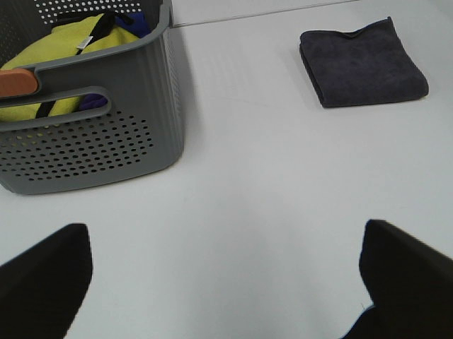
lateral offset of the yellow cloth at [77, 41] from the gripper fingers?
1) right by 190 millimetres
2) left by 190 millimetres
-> 2
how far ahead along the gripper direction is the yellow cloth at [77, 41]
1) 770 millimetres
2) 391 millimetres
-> 2
